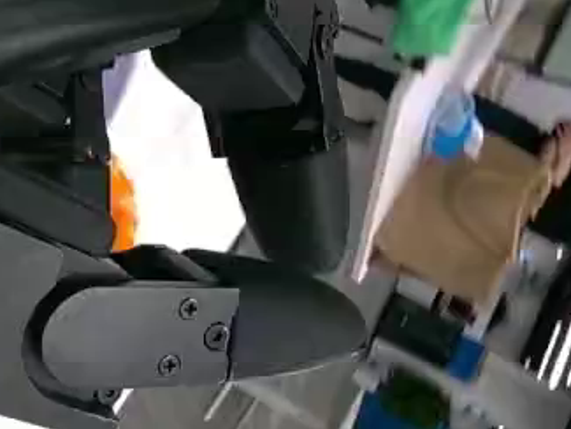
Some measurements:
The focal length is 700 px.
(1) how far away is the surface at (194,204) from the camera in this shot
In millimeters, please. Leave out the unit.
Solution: 645
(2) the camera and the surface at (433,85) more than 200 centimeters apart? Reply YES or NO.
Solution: NO
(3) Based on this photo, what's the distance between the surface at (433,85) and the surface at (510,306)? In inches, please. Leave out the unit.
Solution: 183.2
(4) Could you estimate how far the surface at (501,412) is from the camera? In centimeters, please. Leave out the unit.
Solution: 533.9
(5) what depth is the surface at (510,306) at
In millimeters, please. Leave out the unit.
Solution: 5461
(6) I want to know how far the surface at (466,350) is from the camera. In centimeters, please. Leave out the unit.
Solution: 552.2
